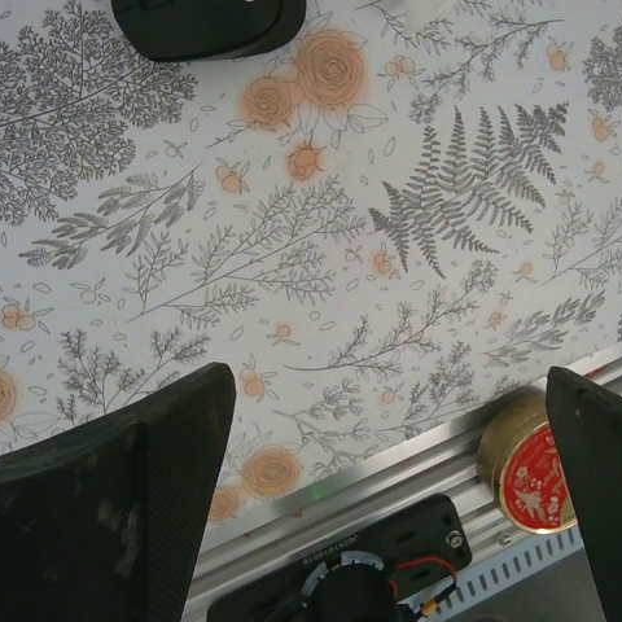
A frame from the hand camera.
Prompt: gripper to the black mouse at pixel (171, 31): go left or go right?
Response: left

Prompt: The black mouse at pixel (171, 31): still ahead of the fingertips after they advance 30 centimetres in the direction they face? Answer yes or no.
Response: no

